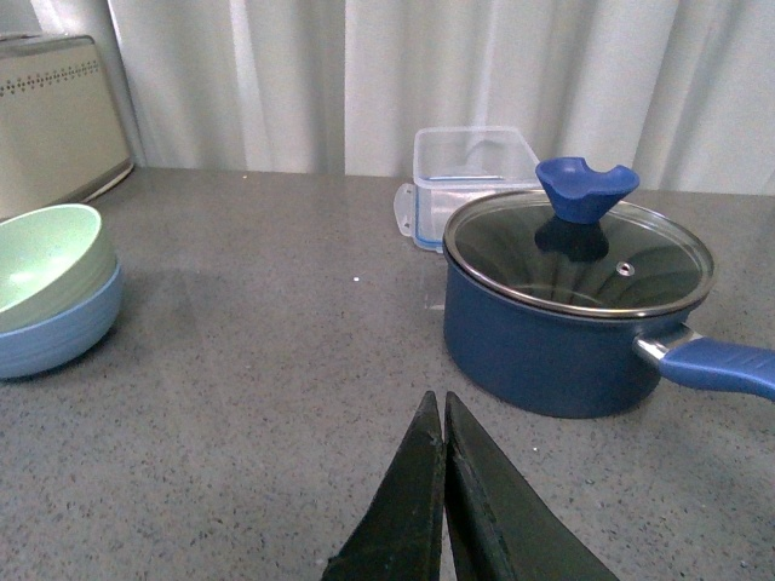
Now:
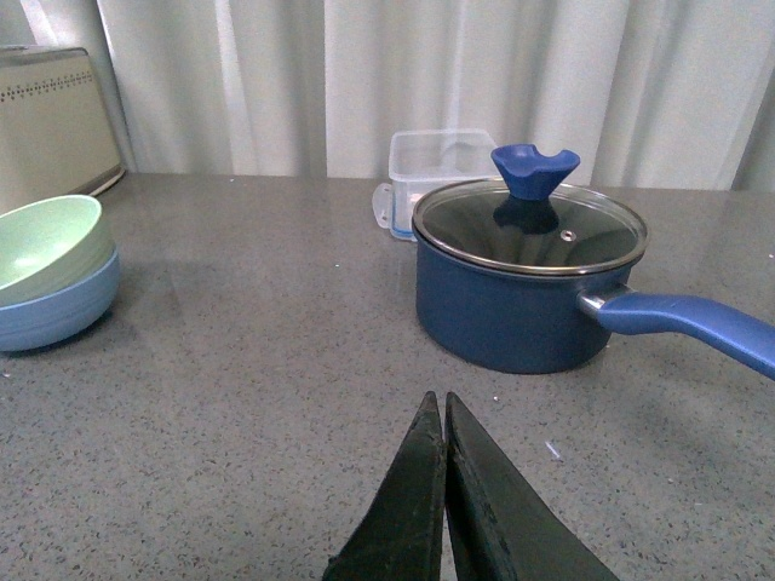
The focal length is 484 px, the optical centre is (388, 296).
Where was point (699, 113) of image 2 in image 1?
[752, 112]
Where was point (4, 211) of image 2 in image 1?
[2, 217]
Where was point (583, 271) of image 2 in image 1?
[642, 314]
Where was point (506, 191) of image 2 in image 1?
[547, 207]
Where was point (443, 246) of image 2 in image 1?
[479, 276]
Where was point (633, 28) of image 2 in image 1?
[684, 17]
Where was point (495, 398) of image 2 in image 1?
[535, 449]
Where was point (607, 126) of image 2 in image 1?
[648, 125]
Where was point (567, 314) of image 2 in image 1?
[620, 356]
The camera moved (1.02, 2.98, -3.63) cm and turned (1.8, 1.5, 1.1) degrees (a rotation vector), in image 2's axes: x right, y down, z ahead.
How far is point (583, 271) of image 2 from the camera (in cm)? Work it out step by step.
Same point in image 1: (642, 314)
Lens distortion: small
With the camera's turn undone = (642, 314) rotated by (-1.8, -1.5, -1.1) degrees = (627, 324)
Shift in y = 324 - 271 = 53 px
Pixels from centre = 324 - 296 = 28 px
Depth = (focal length × move down - pixels from centre × move ahead) / shift = (484 × 2.98 - 28 × (-3.63)) / 53 = (1442.32 - (-101.64)) / 53 = 1543.96 / 53 = 29.1 cm
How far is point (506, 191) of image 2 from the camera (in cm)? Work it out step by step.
Same point in image 1: (547, 207)
Lens distortion: small
With the camera's turn undone = (547, 207) rotated by (-1.8, -1.5, -1.1) degrees = (531, 220)
Shift in y = 220 - 191 = 29 px
Pixels from centre = 220 - 296 = -76 px
Depth = (focal length × move down - pixels from centre × move ahead) / shift = (484 × 2.98 - (-76) × (-3.63)) / 29 = (1442.32 - 275.88) / 29 = 1166.44 / 29 = 40.2 cm
